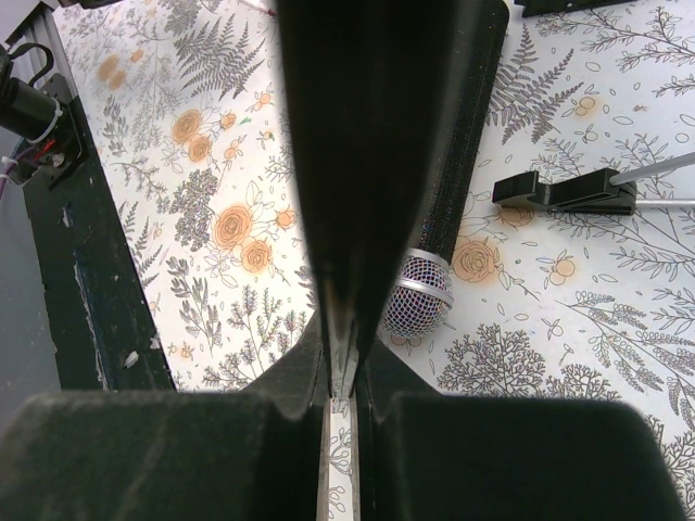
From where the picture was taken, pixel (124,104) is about 50.3 cm away.
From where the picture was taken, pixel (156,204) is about 42.0 cm away.
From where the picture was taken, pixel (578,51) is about 27.8 cm away.
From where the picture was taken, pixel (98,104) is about 53.0 cm away.
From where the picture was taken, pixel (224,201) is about 38.0 cm away.
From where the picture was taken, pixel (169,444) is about 3.2 cm away.
